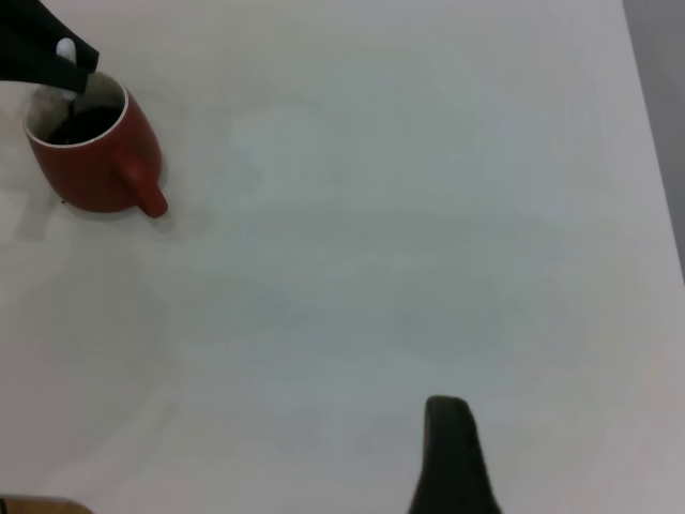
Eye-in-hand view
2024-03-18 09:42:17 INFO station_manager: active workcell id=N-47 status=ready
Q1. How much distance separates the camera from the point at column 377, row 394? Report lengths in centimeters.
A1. 48.0

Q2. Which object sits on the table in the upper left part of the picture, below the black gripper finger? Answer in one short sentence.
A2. It is a red mug with a dark inside.

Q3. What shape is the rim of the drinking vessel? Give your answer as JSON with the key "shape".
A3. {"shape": "round"}

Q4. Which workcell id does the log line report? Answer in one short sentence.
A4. The workcell id is N-47.

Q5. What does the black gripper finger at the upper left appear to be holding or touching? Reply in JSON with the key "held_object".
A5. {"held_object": "a thin utensil with a white handle end"}

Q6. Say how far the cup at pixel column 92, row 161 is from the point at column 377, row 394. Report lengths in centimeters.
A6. 26.6

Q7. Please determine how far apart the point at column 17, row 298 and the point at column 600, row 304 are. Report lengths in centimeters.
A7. 45.9

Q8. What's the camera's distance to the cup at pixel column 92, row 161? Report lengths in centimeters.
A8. 46.9

